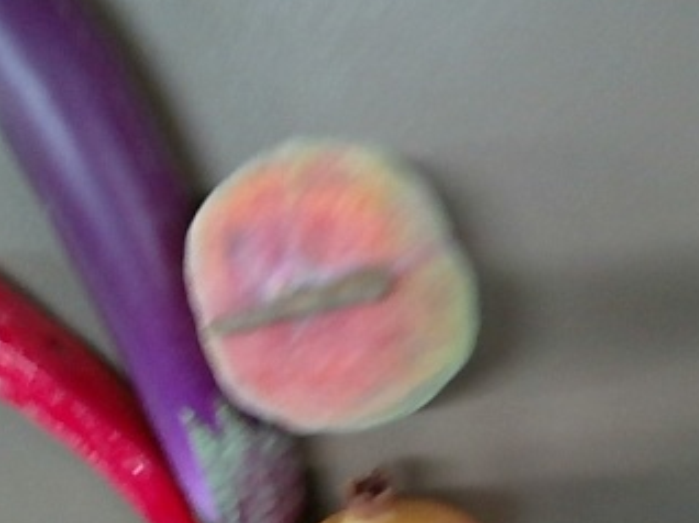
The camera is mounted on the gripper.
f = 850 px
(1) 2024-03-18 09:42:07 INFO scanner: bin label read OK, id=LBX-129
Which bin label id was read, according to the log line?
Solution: Bin label LBX-129
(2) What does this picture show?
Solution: A blurry view of a round pink and yellow-green fruit with a stem, beside a long purple eggplant, a long red item and part of a yellow-orange round item, on a grey surface.
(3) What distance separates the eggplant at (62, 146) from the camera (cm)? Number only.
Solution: 25.0
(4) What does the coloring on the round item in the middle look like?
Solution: It has blurry, streaky patches of pink and orange that fade to pale yellow-green at the edge.
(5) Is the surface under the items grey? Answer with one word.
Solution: Yes
